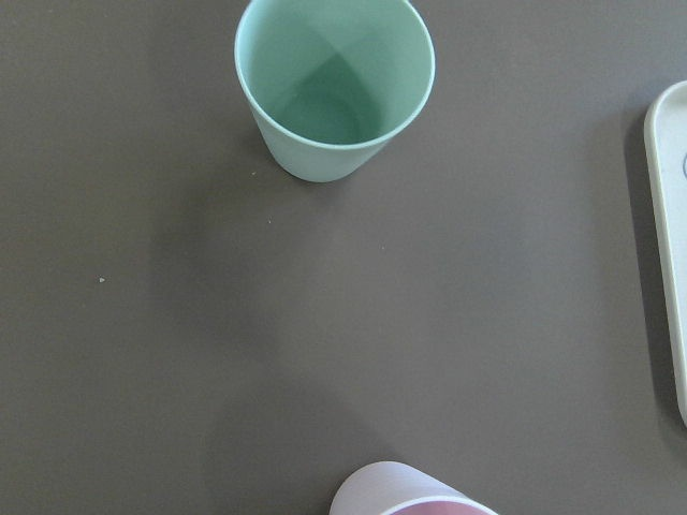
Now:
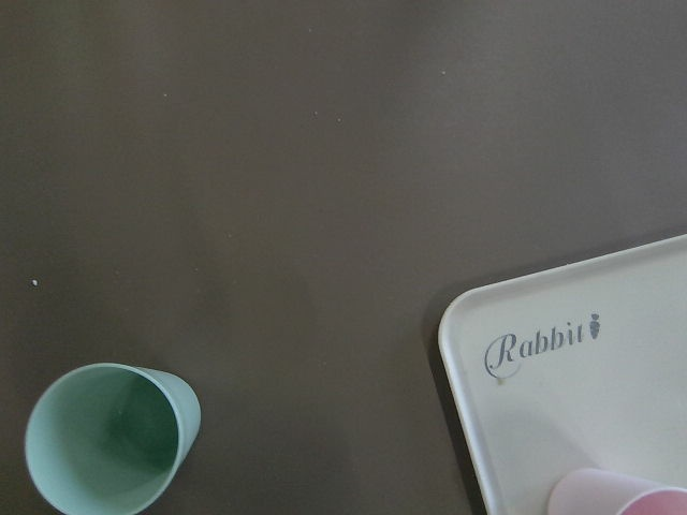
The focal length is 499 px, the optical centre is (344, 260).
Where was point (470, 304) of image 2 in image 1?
[677, 101]
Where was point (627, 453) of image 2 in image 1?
out of view
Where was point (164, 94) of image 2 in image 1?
out of view
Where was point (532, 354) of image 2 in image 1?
out of view
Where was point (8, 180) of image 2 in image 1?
out of view
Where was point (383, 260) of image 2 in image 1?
[592, 35]
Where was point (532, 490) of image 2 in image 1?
out of view
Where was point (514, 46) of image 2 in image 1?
out of view
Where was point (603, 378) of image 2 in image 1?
out of view
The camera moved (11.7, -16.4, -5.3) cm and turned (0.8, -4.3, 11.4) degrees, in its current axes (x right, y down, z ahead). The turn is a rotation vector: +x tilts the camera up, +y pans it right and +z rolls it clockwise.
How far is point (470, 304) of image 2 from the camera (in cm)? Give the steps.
In image 1: (677, 101)
Lens distortion: small
Without the rotation = (677, 101) rotated by (-0.8, 4.3, -11.4) degrees = (692, 31)
Disparity in y = 31 - 304 = -273 px
Pixels from centre = 31 - 260 = -229 px
Depth = (focal length * move down - pixels from centre * move ahead) / disparity = (499 * (-16.4) - (-229) * (-5.3)) / (-273) = (-8183.6 - 1213.7) / (-273) = -9397.3 / (-273) = 34.4 cm
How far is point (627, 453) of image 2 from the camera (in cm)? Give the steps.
In image 1: out of view, so can't triangulate
Depth: about 33.5 cm
